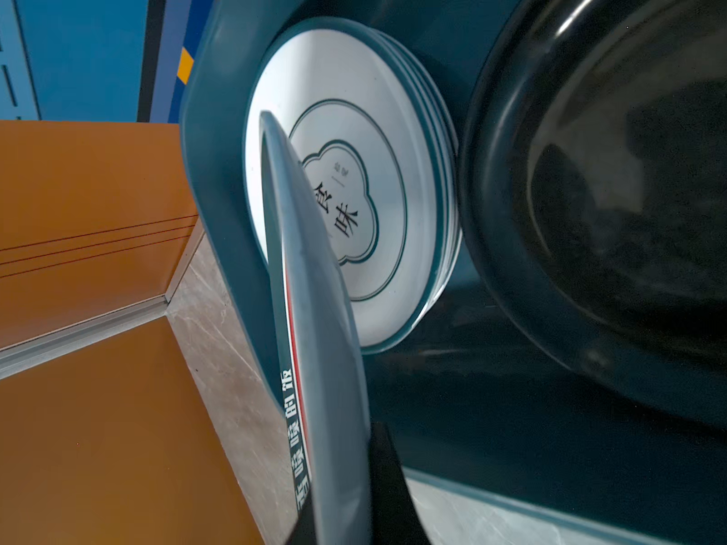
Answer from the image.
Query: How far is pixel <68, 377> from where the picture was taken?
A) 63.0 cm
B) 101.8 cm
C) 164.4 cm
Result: A
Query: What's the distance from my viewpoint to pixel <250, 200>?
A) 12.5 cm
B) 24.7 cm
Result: B
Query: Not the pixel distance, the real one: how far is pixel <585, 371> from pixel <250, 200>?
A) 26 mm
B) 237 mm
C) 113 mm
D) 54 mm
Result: B
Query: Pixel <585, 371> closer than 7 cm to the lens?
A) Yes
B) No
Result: B
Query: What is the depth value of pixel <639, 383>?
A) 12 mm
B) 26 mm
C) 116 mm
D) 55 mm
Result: C
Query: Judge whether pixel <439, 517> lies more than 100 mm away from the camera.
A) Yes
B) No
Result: A
